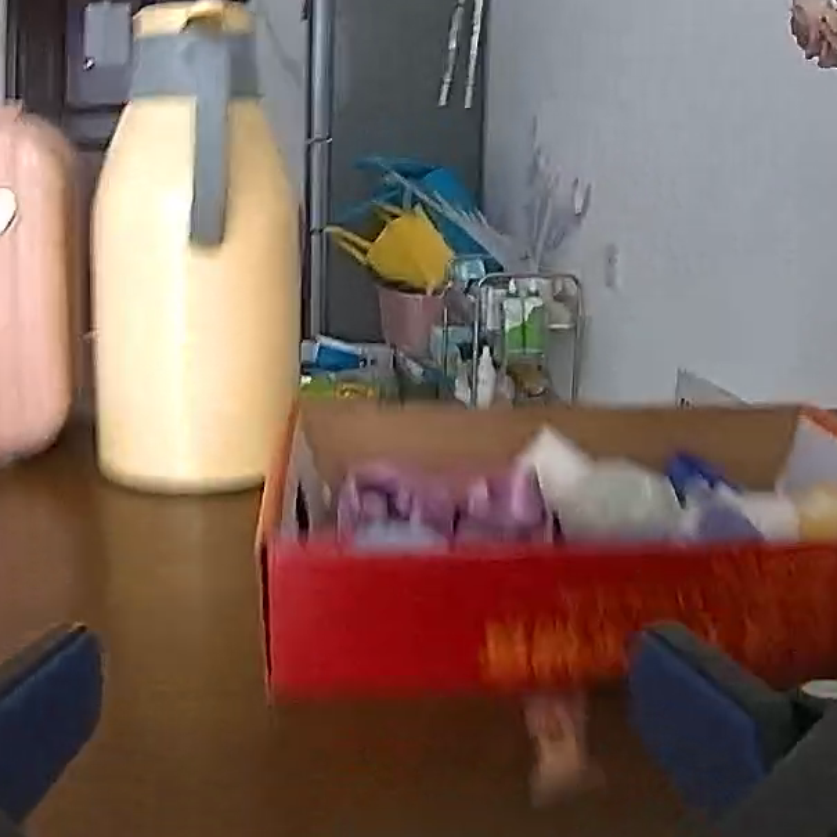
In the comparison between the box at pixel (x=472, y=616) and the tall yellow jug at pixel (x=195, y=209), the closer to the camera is the box.
